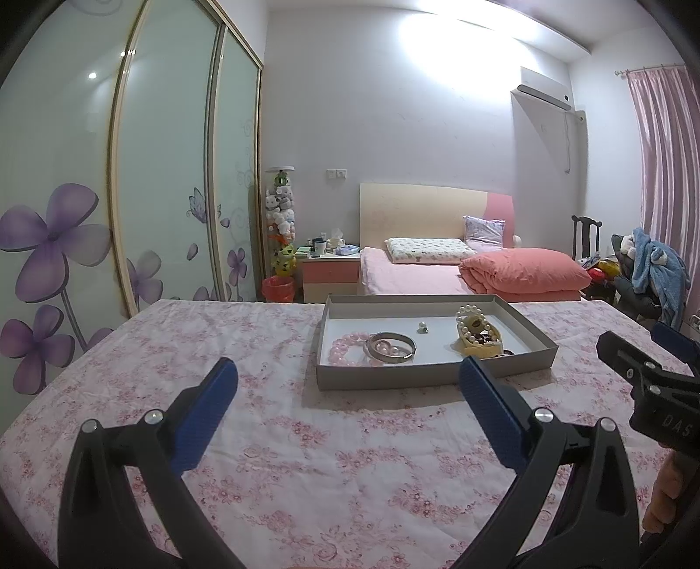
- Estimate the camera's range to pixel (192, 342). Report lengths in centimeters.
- approximately 36.5 cm
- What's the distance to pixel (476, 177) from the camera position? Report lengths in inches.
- approximately 83.7 in
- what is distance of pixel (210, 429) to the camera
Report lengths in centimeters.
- approximately 7.2 cm
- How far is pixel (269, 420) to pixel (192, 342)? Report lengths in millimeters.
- approximately 216 mm
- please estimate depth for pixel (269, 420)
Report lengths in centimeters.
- approximately 23.7 cm
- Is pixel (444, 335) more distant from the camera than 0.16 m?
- yes
